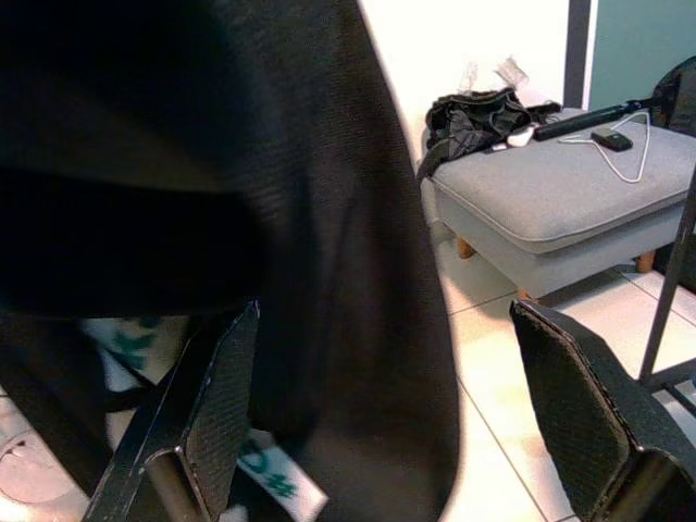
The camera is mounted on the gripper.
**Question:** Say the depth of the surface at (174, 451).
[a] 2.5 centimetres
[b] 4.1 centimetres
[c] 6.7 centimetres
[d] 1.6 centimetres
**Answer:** [c]

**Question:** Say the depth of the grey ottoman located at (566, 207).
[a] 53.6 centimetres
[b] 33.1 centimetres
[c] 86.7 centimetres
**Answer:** [c]

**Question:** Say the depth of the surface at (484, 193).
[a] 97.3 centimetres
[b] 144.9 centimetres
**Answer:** [a]

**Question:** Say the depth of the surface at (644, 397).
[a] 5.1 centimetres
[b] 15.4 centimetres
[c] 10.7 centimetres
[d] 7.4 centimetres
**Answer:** [d]

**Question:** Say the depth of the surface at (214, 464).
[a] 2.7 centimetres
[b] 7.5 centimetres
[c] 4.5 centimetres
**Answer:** [b]

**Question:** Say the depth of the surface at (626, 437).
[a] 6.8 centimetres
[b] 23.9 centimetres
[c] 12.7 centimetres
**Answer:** [a]

